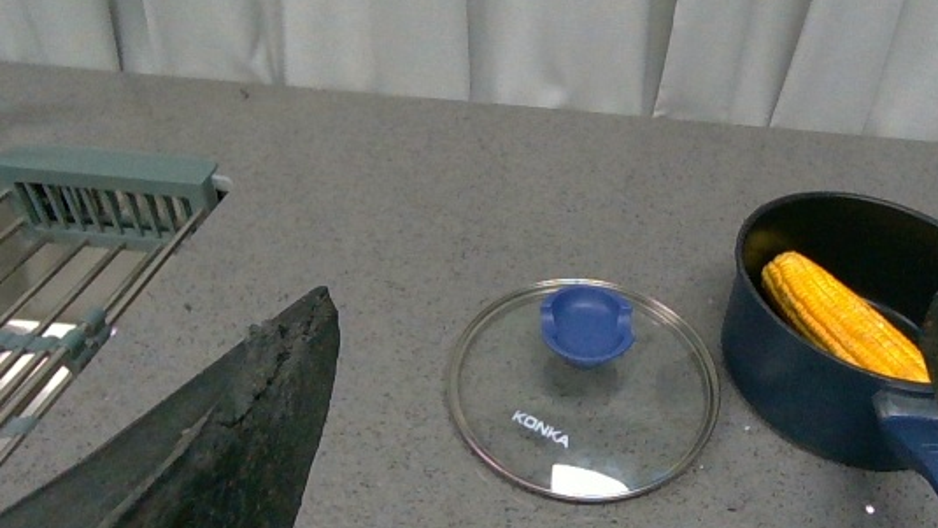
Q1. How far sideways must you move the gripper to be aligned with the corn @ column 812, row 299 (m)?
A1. 0.147 m right.

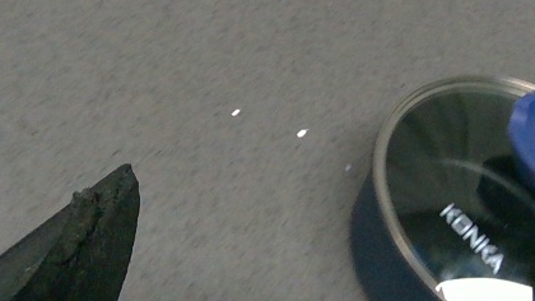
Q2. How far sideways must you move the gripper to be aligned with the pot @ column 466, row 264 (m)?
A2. 0.069 m right.

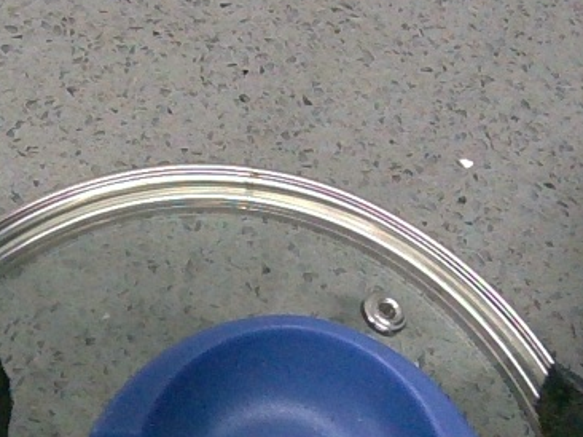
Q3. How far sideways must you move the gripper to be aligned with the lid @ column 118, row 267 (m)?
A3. 0.031 m left.

